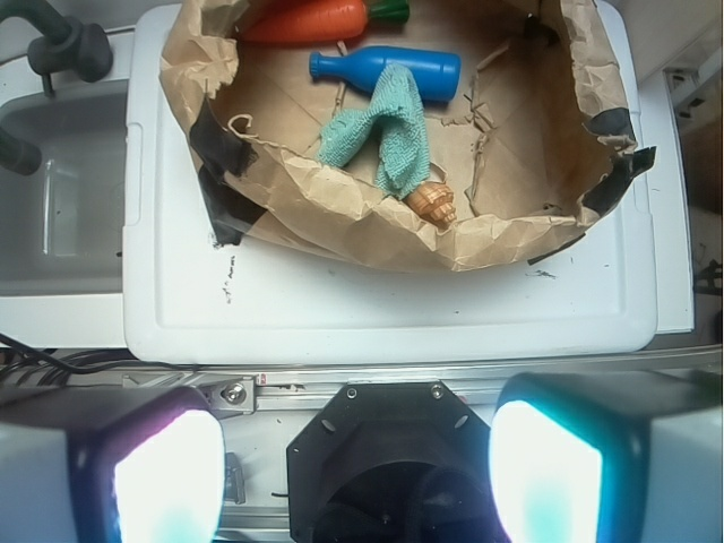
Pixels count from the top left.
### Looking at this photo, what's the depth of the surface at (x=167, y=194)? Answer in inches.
About 11.9 in.

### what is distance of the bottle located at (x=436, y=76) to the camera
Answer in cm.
About 27.4 cm.

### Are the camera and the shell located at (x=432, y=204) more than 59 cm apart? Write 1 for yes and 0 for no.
0

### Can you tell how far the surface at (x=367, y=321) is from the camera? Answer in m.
About 0.294 m.

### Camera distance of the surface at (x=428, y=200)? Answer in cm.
About 26.7 cm.

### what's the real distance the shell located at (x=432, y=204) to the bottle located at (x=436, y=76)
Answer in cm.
About 9.9 cm.

